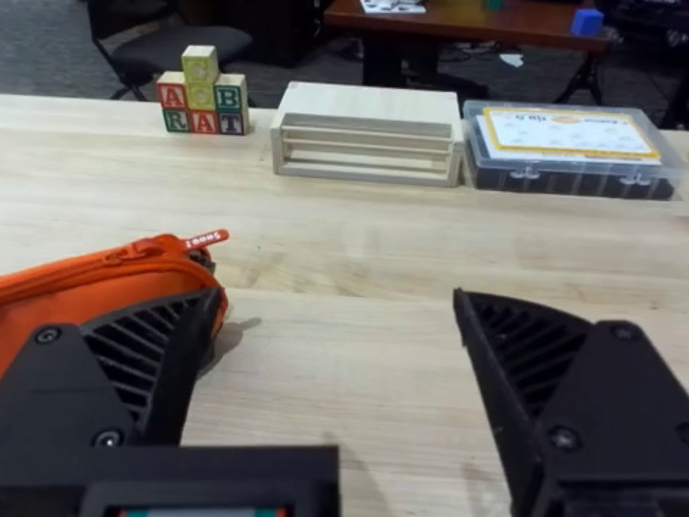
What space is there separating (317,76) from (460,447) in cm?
278.8

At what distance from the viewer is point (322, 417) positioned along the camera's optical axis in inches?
12.76

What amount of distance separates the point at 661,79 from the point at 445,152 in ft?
9.367

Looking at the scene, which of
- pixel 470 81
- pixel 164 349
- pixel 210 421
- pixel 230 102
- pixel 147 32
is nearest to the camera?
pixel 164 349

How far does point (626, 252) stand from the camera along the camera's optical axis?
1.499ft

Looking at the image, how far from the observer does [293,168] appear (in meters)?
0.524

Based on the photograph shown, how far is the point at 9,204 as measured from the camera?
475 mm

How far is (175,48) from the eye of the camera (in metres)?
2.003

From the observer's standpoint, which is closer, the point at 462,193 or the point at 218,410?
the point at 218,410

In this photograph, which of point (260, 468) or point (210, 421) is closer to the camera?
point (260, 468)

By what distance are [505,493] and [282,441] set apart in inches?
5.08

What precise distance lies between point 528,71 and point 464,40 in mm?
2092

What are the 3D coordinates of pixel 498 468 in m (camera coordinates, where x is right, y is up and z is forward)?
(0.088, -0.120, 0.304)

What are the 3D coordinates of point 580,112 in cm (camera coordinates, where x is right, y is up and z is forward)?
(25.6, 15.8, 57.3)

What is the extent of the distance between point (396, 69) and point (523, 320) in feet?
4.530

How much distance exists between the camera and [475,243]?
18.02 inches

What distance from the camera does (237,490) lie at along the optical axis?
0.300ft

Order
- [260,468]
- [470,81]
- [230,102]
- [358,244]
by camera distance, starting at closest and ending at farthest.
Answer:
[260,468]
[358,244]
[230,102]
[470,81]

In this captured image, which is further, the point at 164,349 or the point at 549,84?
the point at 549,84

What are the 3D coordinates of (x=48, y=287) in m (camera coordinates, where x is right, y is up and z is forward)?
(-0.157, -0.016, 0.274)

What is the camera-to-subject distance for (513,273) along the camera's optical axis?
43.0 centimetres

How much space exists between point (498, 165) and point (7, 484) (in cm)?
47.1

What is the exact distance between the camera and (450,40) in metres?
1.298
